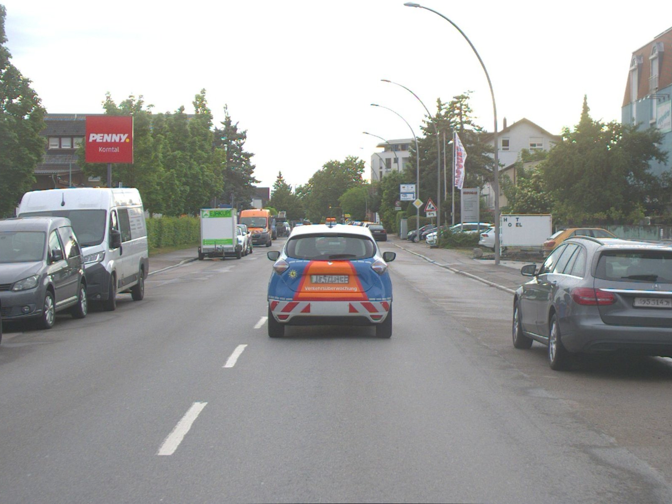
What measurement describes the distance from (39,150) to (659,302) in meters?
36.2

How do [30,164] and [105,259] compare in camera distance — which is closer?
[105,259]

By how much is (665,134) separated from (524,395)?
5523cm

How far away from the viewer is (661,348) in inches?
574

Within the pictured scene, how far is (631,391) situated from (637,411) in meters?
1.52

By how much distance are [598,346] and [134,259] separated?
15787 mm

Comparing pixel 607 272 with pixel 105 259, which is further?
pixel 105 259

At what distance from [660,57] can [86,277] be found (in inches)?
2225

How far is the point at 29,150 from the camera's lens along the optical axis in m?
50.6

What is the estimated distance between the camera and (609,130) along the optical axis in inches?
2624

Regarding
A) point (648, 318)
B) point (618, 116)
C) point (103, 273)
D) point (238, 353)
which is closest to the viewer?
point (648, 318)

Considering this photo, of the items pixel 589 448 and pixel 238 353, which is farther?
pixel 238 353

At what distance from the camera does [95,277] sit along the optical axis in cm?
2582

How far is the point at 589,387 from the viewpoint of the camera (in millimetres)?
14120

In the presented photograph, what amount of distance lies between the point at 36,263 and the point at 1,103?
26399 millimetres

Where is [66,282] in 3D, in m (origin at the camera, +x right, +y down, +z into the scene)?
(-4.34, 0.50, 23.22)

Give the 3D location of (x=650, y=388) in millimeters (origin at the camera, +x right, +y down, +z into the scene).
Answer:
(3117, 1345, 14228)

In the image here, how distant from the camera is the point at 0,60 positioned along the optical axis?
4826cm

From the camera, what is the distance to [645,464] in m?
9.40

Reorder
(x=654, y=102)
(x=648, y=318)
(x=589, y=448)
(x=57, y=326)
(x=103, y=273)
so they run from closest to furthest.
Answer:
1. (x=589, y=448)
2. (x=648, y=318)
3. (x=57, y=326)
4. (x=103, y=273)
5. (x=654, y=102)

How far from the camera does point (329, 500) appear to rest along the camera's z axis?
313 inches

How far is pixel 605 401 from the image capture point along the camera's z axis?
42.0 feet

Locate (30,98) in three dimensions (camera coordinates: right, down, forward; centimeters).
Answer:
(-1041, -518, 4907)
